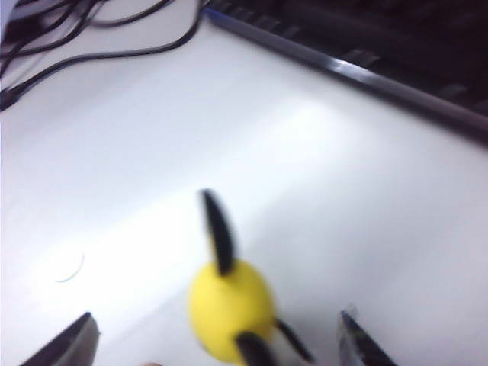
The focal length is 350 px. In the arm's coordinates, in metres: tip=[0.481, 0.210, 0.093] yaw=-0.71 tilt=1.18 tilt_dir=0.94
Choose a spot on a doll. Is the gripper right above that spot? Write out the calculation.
Doll: at (229, 306)
Spot straight below the gripper: (228, 330)
Offset right in the image ≈ 0.001 m
Offset up in the image ≈ 0.007 m
Image right, in the arm's axes = (cos(yaw), sin(yaw)) = (cos(-0.71), sin(-0.71)) = (0.758, -0.652)
Image up, in the arm's axes = (-sin(yaw), cos(yaw)) = (0.652, 0.758)
Move = offset right × image right + offset up × image up = 0.001 × (0.758, -0.652) + 0.007 × (0.652, 0.758) = (0.005, 0.005) m
New position = tip + move = (0.481, 0.210) + (0.005, 0.005) = (0.486, 0.215) m
Length of the move = √(0.005² + 0.005²) = 0.007 m
Lined up (within 0.02 m)? 0.007 < 0.02, so yes
